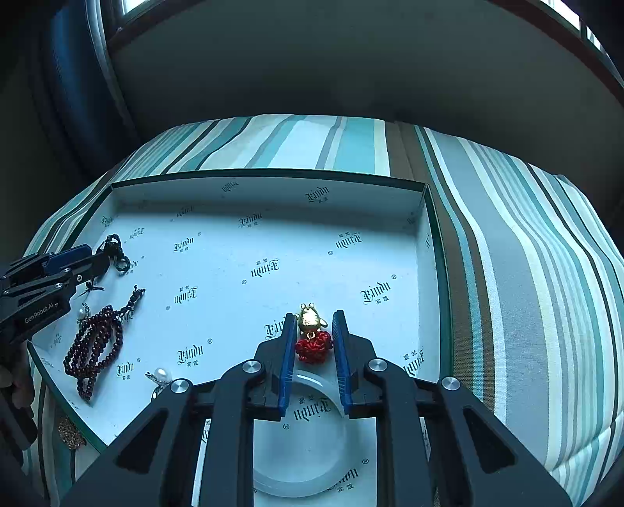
Prompt: Which is nearer in depth, the red knot charm at (314, 347) or the point at (353, 189)? Reply in plain English.
Response: The red knot charm at (314, 347), it seems.

Prompt: Which is nearer in depth, the point at (362, 107) or the point at (426, 399)? Reply in plain English.
Response: The point at (426, 399), it seems.

Prompt: Which is nearer in depth, the point at (167, 402) or the point at (339, 148)? Reply in plain English.
Response: The point at (167, 402), it seems.

Prompt: Which is nearer in depth, the point at (237, 323) or the point at (426, 404)? Reply in plain English.
Response: The point at (426, 404), it seems.

Prompt: Any idea how far the point at (362, 107) is from the red knot charm at (314, 347)? Reply in plain English.
Response: roughly 23.2 inches

Prompt: Can you estimate how far the point at (167, 402) is from the point at (353, 189)? Reply in plain English.
Response: It comes to 6.3 inches.

